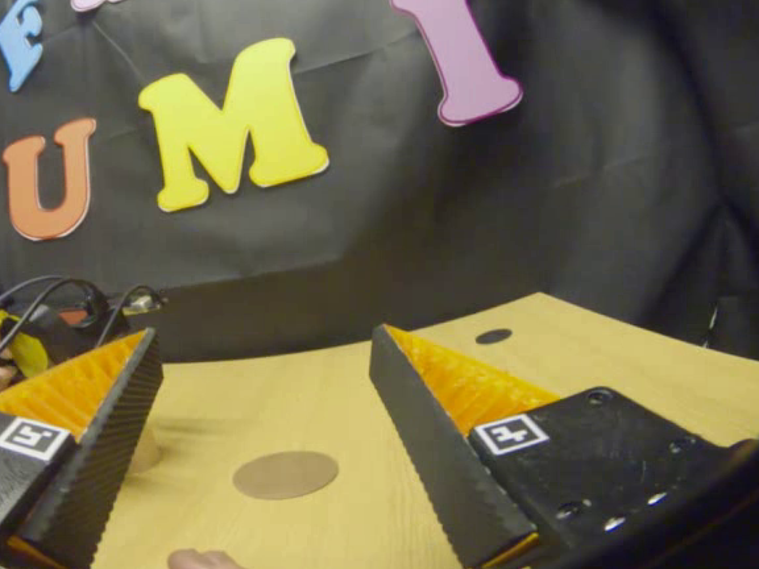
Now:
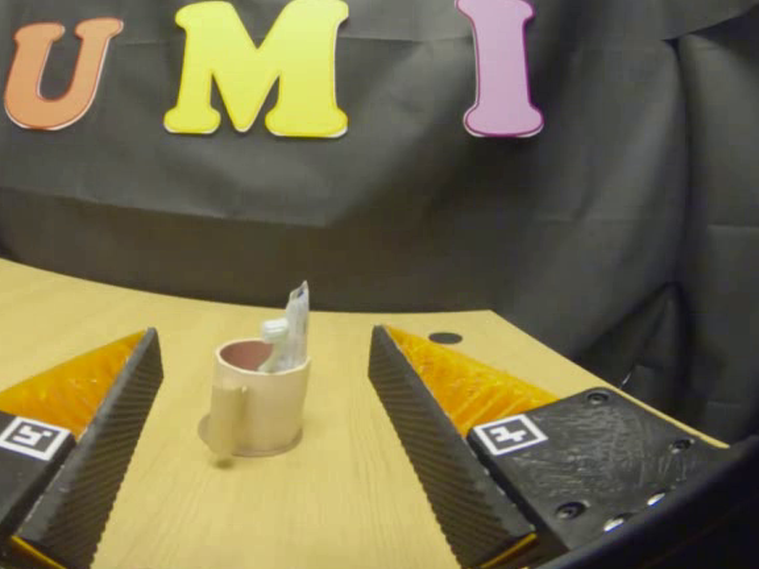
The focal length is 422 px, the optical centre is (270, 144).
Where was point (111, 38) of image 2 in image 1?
[88, 138]
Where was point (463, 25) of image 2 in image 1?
[407, 22]
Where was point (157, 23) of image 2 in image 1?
[124, 111]
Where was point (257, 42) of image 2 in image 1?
[219, 103]
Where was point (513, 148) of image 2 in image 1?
[502, 124]
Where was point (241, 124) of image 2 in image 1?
[229, 186]
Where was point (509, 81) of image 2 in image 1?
[471, 60]
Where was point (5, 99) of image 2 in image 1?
[12, 218]
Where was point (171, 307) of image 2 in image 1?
[219, 375]
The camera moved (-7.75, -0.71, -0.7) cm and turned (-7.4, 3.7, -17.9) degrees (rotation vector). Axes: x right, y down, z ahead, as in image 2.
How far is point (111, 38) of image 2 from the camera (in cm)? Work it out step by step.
In image 1: (88, 138)
Lens distortion: too large to triangulate
Depth ≈ 89.3 cm
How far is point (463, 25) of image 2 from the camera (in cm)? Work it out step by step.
In image 1: (407, 22)
Lens distortion: too large to triangulate
Depth ≈ 70.8 cm
